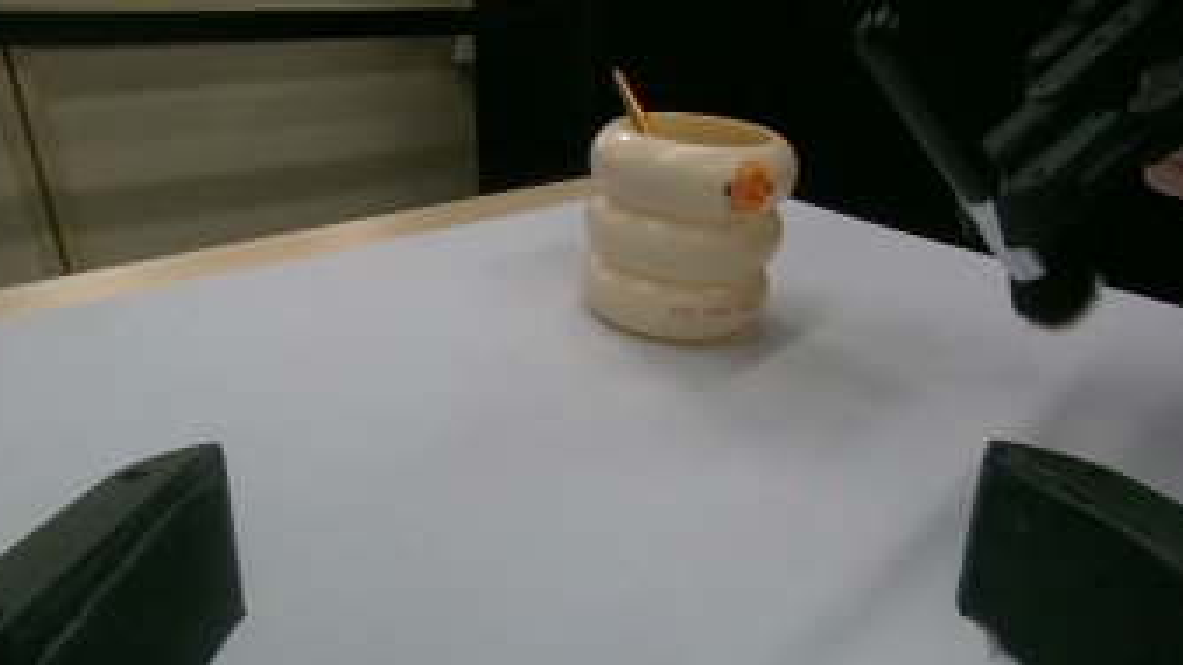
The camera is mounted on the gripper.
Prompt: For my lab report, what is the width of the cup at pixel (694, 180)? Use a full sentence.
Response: For the cup at pixel (694, 180), the width is 9.7 cm.

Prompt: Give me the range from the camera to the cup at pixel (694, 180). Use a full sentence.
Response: From the viewpoint of this photo, the cup at pixel (694, 180) is 34.3 cm away.

